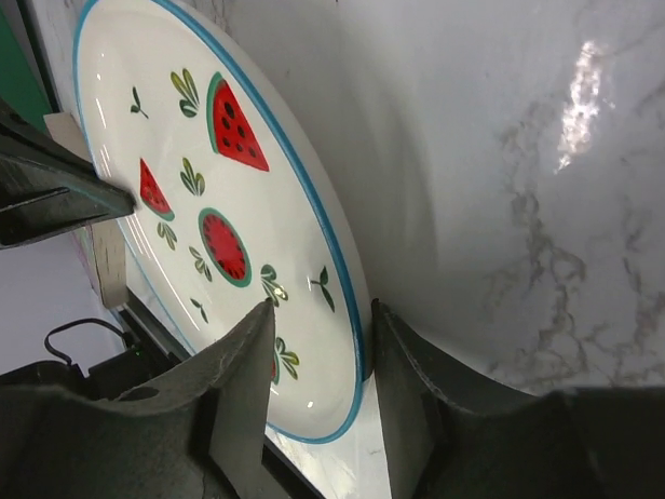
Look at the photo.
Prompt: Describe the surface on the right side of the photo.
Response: It is a glossy white surface with grey marble-like veining.

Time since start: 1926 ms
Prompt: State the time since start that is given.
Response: The time since start is 1926 ms.

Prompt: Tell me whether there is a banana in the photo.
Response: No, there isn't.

Prompt: I need the actual distance from the spot at pixel (x=625, y=108) to the plate at (x=276, y=210), not the on-screen one. Answer in m.
Response: 0.107

Prompt: Let me know the depth of the plate at (x=276, y=210). Answer in m.
Response: 0.154

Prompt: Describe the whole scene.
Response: A white plate with a blue rim and painted watermelons and leaves is tilted up over a white marble-patterned surface. Dark gripper fingers at the bottom hold its edge, and another dark object reaches in from the left against the plate. A black cable and a bit of green can be seen at the left side.

